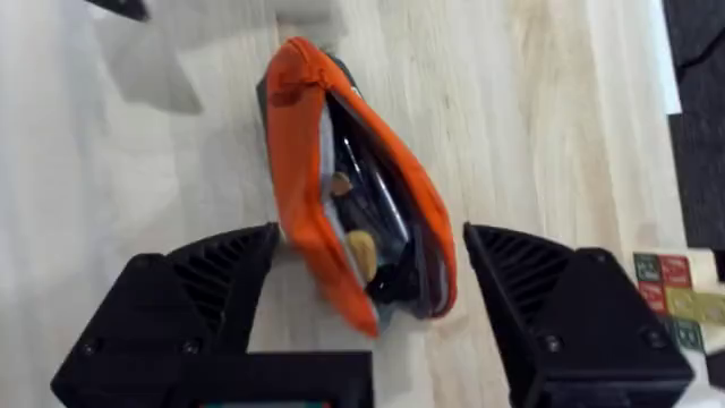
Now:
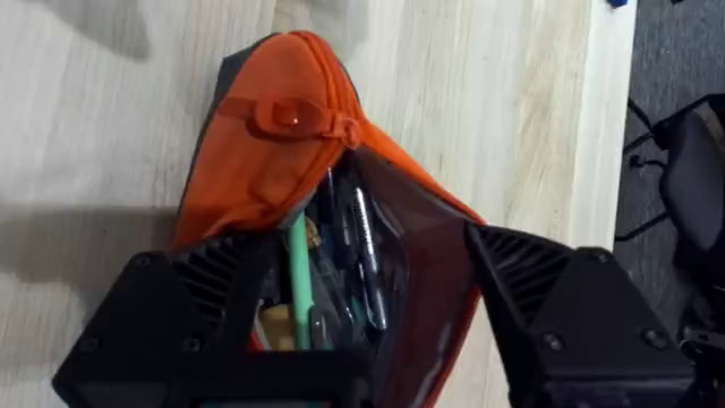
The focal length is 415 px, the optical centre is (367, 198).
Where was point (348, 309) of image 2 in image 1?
[383, 227]
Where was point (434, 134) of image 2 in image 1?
[434, 80]
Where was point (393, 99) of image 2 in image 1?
[389, 66]
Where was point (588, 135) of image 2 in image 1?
[603, 23]
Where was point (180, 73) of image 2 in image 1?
[233, 107]
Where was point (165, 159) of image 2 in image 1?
[242, 164]
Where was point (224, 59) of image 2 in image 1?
[257, 85]
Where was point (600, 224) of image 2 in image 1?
[644, 102]
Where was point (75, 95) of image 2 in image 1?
[180, 143]
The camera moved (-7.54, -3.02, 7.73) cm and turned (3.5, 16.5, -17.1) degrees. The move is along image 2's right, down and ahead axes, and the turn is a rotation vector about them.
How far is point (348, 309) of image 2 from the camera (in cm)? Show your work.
In image 1: (383, 227)
Lens distortion: small
With the camera's turn undone = (383, 227) rotated by (-3.5, -16.5, 17.1) degrees = (249, 239)
Disparity in x = 249 - 348 = -99 px
Pixels from centre = 249 - 367 = -118 px
Depth = (focal length × move right - pixels from centre × move ahead) / disparity = (415 × (-7.54) - (-118) × 7.73) / (-99) = (-3129.1 - (-912.14)) / (-99) = -2216.96 / (-99) = 22.4 cm
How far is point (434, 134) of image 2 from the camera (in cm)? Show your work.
In image 1: (434, 80)
Lens distortion: small
With the camera's turn undone = (434, 80) rotated by (-3.5, -16.5, 17.1) degrees = (342, 115)
Disparity in x = 342 - 434 = -92 px
Pixels from centre = 342 - 367 = -25 px
Depth = (focal length × move right - pixels from centre × move ahead) / disparity = (415 × (-7.54) - (-25) × 7.73) / (-92) = (-3129.1 - (-193.25)) / (-92) = -2935.85 / (-92) = 31.9 cm
